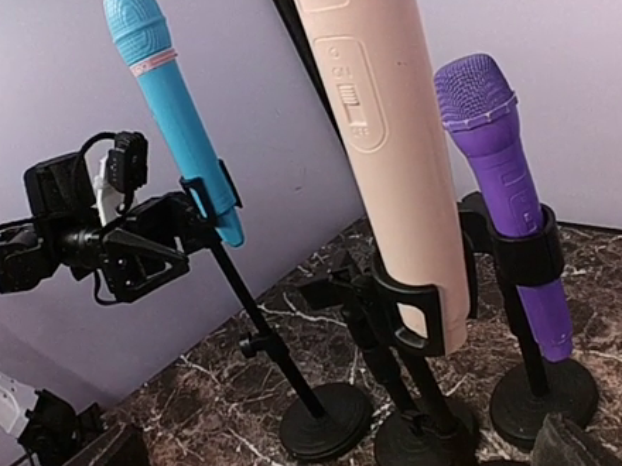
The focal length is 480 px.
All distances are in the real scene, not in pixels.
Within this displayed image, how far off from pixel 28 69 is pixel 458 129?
0.733m

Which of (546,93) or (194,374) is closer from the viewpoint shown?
(546,93)

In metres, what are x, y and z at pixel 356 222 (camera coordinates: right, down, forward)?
(0.094, -0.022, 0.988)

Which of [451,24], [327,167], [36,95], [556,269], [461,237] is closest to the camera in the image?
[461,237]

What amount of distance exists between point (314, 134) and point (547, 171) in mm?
493

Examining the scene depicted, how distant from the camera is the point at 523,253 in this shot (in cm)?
28.3

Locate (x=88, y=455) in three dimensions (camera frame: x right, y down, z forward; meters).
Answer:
(-0.042, 0.042, 0.079)

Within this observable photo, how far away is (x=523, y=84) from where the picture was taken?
59.7 cm

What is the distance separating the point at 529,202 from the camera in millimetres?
278

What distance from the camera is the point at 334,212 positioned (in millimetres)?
1034

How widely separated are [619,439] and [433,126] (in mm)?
376

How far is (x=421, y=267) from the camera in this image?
0.565 ft

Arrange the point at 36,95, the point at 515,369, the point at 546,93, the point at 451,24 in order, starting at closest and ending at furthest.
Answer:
the point at 515,369 → the point at 546,93 → the point at 451,24 → the point at 36,95

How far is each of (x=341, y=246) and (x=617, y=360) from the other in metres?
0.583

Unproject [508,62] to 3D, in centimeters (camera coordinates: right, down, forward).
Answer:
(26.8, -23.2, 59.6)

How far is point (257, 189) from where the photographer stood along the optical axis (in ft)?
3.073

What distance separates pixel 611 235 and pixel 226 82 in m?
0.705

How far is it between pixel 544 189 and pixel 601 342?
0.300m

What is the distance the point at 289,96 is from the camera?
3.099 feet

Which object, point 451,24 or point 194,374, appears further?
point 194,374

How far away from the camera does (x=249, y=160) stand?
921 millimetres

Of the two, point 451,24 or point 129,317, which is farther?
point 129,317

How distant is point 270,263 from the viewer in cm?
97.2
